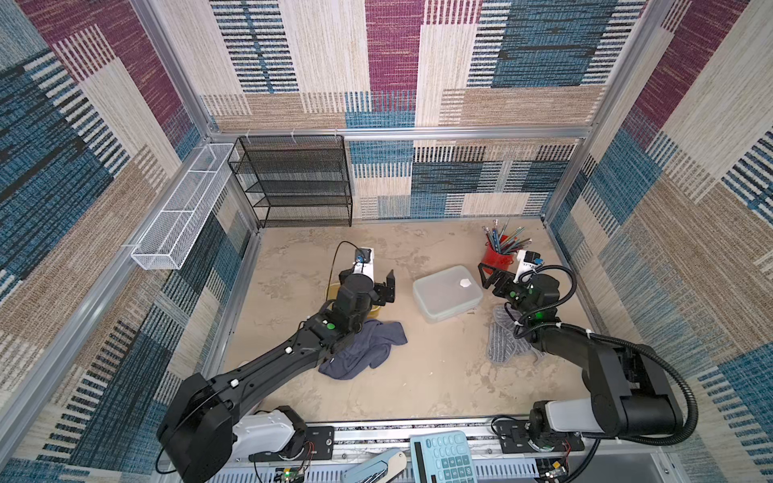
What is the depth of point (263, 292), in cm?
103.7
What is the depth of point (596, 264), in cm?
98.8
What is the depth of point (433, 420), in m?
0.801
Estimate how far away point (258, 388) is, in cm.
45.7
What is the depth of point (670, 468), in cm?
71.6
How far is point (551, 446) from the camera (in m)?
0.690
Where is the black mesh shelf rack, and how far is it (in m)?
(284, 180), 1.113 m
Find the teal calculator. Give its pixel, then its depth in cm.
(434, 454), 71.5 cm
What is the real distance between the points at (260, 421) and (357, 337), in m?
0.348
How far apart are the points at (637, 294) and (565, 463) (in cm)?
47.0
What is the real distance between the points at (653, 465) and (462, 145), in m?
0.992
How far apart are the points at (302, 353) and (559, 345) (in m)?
0.501
